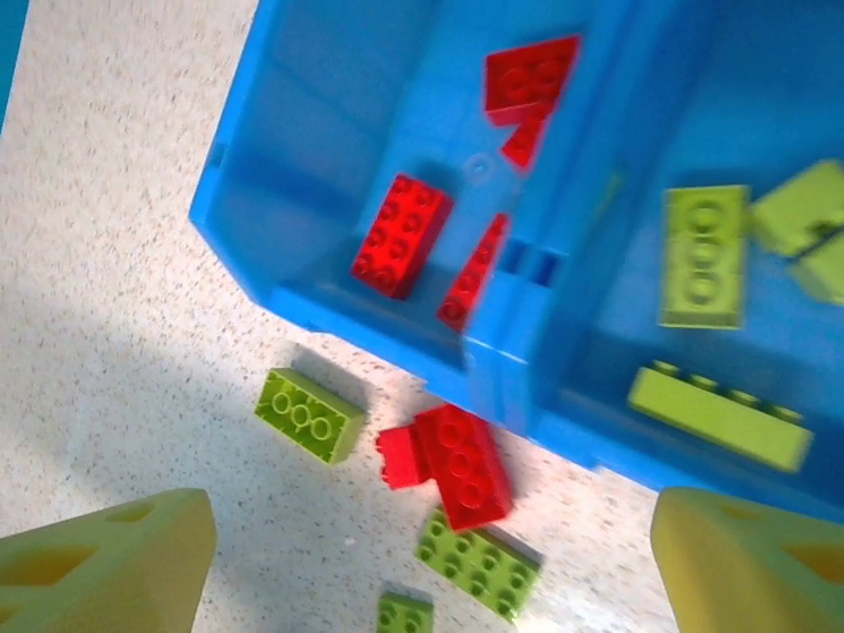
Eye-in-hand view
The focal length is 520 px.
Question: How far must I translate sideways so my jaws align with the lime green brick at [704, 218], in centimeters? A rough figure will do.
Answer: For the lime green brick at [704, 218]: 13 centimeters to the right.

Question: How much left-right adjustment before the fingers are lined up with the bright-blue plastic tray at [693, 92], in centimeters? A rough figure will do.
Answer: Around 13 centimeters to the right.

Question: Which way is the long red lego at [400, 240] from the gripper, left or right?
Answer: Left!

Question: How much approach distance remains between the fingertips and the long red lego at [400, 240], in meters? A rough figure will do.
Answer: Around 0.20 meters forward.

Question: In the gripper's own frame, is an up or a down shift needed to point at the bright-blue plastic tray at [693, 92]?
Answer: For pointing at the bright-blue plastic tray at [693, 92], the required vertical shift in the end effector's frame is up.

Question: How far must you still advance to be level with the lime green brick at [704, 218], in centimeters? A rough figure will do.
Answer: Roughly 16 centimeters.

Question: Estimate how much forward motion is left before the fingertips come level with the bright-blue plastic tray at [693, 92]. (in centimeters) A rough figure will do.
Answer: Around 20 centimeters to go.

